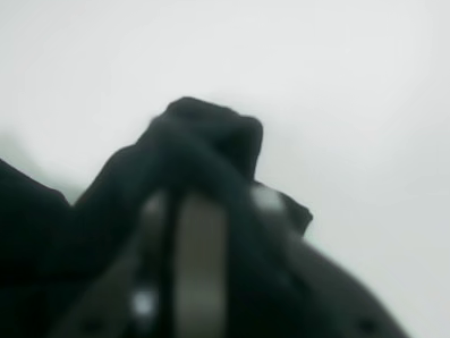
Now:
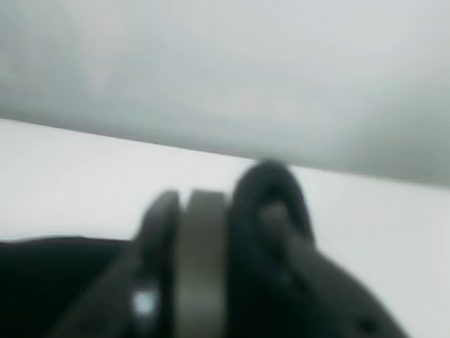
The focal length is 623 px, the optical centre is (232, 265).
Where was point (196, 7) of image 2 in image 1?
out of view
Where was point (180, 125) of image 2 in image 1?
out of view
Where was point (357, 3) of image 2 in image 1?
out of view
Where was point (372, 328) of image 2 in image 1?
on the gripper
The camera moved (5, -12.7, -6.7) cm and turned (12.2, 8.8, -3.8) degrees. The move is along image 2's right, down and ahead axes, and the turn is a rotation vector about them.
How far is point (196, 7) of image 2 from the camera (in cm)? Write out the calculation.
Same point in image 1: out of view, so can't triangulate
Depth by eye ≈ 50.9 cm
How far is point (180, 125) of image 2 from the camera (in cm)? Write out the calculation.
Same point in image 1: out of view, so can't triangulate
Depth by eye ≈ 60.0 cm
